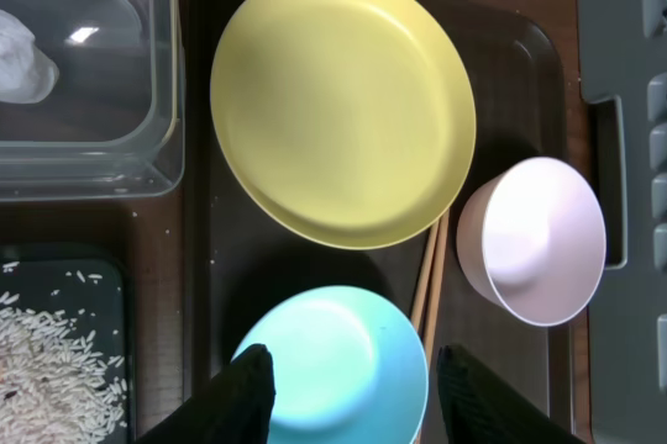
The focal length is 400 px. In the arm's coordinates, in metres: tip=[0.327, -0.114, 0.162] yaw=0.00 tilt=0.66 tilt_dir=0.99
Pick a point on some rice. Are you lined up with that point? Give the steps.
Rice: at (35, 395)
Going straight down, the gripper lands at: (244, 294)
Gap right in the picture ≈ -0.103 m
Gap up in the picture ≈ -0.047 m
Picture right, in the arm's axes = (cos(yaw), sin(yaw)) = (cos(0.00), sin(0.00)) = (1.000, 0.000)
Picture up, in the arm's axes = (-sin(yaw), cos(yaw)) = (0.000, 1.000)
Move = gap right × picture right + gap up × picture up = -0.103 × (1.000, 0.000) + (-0.047) × (0.000, 1.000) = (-0.103, -0.047) m
Target = tip + move = (0.327, -0.114) + (-0.103, -0.047) = (0.224, -0.161) m
Length of the move = √((-0.103)² + (-0.047)²) = 0.113 m
Lined up (within 0.02 m)? 0.113 ≥ 0.02, so no
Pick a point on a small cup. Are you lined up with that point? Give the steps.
Small cup: at (531, 241)
Going straight down, the gripper lands at: (244, 294)
Gap right in the picture ≈ 0.229 m
Gap up in the picture ≈ 0.039 m
Picture right, in the arm's axes = (cos(yaw), sin(yaw)) = (cos(0.00), sin(0.00)) = (1.000, 0.000)
Picture up, in the arm's axes = (-sin(yaw), cos(yaw)) = (0.000, 1.000)
Move = gap right × picture right + gap up × picture up = 0.229 × (1.000, 0.000) + 0.039 × (0.000, 1.000) = (0.229, 0.039) m
Target = tip + move = (0.327, -0.114) + (0.229, 0.039) = (0.556, -0.075) m
Length of the move = √(0.229² + 0.039²) = 0.232 m
Lined up (within 0.02 m)? 0.232 ≥ 0.02, so no
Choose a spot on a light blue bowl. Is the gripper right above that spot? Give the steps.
Light blue bowl: at (337, 334)
Going straight down, the gripper lands at: (244, 294)
Gap right in the picture ≈ 0.061 m
Gap up in the picture ≈ -0.028 m
Picture right, in the arm's axes = (cos(yaw), sin(yaw)) = (cos(0.00), sin(0.00)) = (1.000, 0.000)
Picture up, in the arm's axes = (-sin(yaw), cos(yaw)) = (0.000, 1.000)
Move = gap right × picture right + gap up × picture up = 0.061 × (1.000, 0.000) + (-0.028) × (0.000, 1.000) = (0.061, -0.028) m
Target = tip + move = (0.327, -0.114) + (0.061, -0.028) = (0.388, -0.142) m
Length of the move = √(0.061² + (-0.028)²) = 0.067 m
Lined up (within 0.02 m)? 0.067 ≥ 0.02, so no
